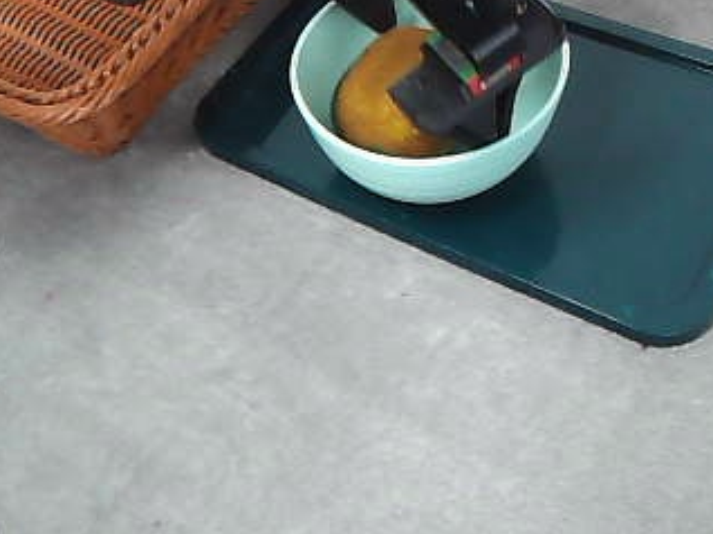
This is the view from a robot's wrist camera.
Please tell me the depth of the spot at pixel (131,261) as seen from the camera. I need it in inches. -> 18.3 in
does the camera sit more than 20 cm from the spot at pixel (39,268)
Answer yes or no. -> yes
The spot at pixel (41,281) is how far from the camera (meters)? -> 0.463 m
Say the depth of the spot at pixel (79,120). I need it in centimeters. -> 44.3 cm
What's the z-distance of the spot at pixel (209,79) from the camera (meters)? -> 0.528 m
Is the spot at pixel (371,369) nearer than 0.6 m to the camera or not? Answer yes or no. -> yes
